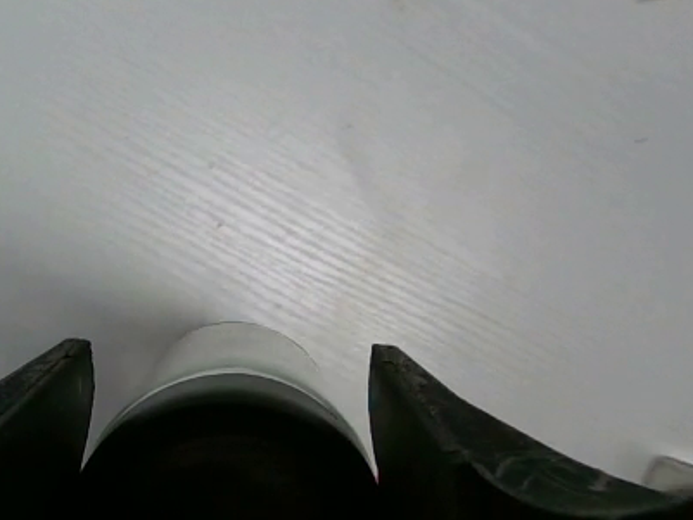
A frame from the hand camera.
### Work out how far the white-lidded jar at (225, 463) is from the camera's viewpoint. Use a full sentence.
The camera sees the white-lidded jar at (225, 463) at a depth of 0.109 m.

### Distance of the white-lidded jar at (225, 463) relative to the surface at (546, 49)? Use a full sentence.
The segment joining the surface at (546, 49) and the white-lidded jar at (225, 463) has a length of 0.266 m.

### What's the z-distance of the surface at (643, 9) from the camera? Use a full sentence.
From the lens, the surface at (643, 9) is about 0.328 m away.

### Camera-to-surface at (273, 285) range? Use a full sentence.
The distance from the camera to the surface at (273, 285) is 0.285 m.

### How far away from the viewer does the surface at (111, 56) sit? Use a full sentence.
From the look of it, the surface at (111, 56) is 0.271 m from the camera.

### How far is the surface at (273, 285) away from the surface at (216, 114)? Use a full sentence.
Measured point to point, the surface at (273, 285) and the surface at (216, 114) are 0.075 m apart.

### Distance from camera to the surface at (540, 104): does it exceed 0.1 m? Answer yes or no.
Yes

